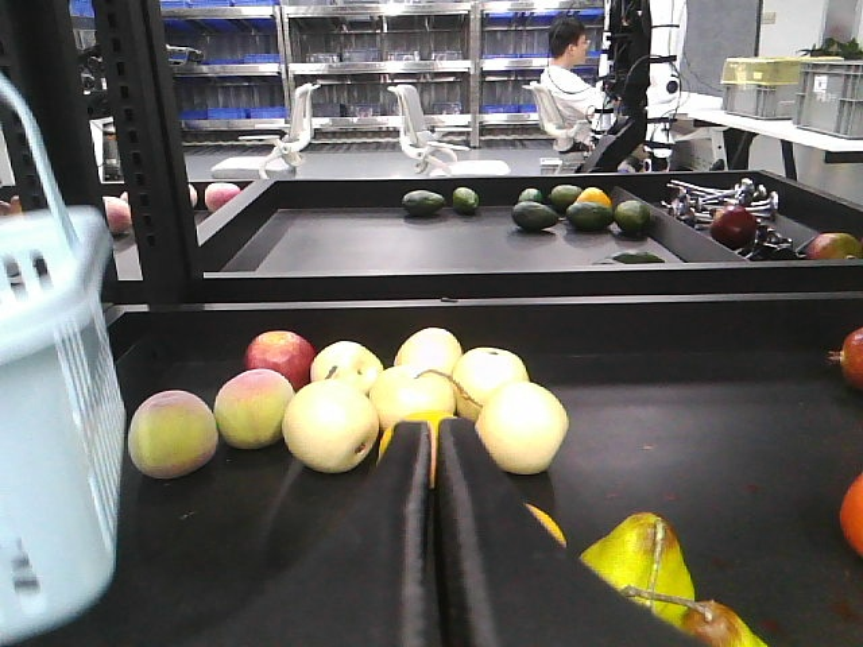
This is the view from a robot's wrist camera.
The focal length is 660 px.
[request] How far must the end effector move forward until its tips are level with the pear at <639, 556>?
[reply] Roughly 21.6 cm.
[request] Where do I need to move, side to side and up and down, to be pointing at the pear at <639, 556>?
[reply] Move 12.8 cm to the right and 21.3 cm down to align with the pear at <639, 556>.
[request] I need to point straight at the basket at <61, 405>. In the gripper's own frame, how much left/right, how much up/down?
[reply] The alignment correction needed for the basket at <61, 405> in the gripper frame is 18.4 cm to the left and 9.9 cm down.
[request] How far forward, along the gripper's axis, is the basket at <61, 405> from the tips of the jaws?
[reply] It's 20.0 cm.
